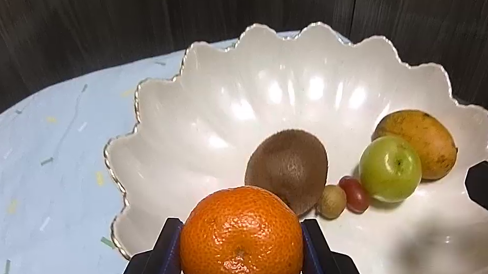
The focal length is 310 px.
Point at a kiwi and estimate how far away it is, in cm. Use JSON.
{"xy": [288, 164], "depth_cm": 19.3}
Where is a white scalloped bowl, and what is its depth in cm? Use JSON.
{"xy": [436, 245], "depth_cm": 18.8}
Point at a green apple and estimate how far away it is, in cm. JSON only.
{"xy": [391, 162], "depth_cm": 19.9}
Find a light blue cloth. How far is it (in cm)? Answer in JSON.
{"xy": [27, 206], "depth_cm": 23.6}
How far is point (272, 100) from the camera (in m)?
0.294
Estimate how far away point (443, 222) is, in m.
0.198
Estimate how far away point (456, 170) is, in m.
0.213
